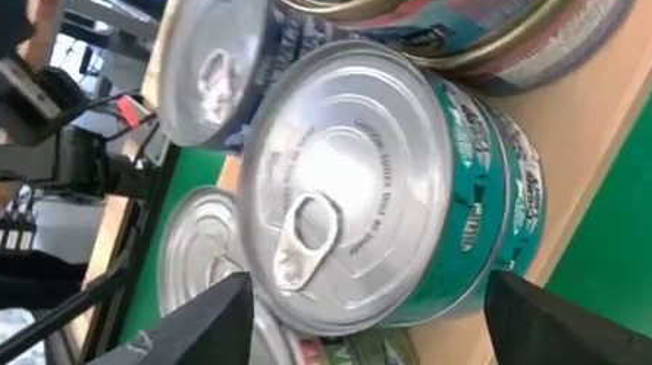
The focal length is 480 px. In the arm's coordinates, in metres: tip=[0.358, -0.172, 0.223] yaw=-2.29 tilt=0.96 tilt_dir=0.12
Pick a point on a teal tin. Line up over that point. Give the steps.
Teal tin: at (381, 205)
Where the gripper would land: (424, 301)
Error right in the image ~ -0.009 m
Error up in the image ~ 0.025 m
Image right, in the arm's axes = (cos(yaw), sin(yaw)) = (cos(-2.29), sin(-2.29)) = (-0.659, -0.752)
Image up, in the arm's axes = (-sin(yaw), cos(yaw)) = (0.752, -0.659)
Move = error right * image right + error up * image up = -0.009 * (-0.659, -0.752) + 0.025 * (0.752, -0.659) = (0.025, -0.010) m
New position = tip + move = (0.358, -0.172) + (0.025, -0.010) = (0.383, -0.182) m
Distance to move = sqrt(0.025**2 + (-0.010)**2) = 0.027 m
Lined up to begin with (within 0.02 m)? 0.027 >= 0.02, so no
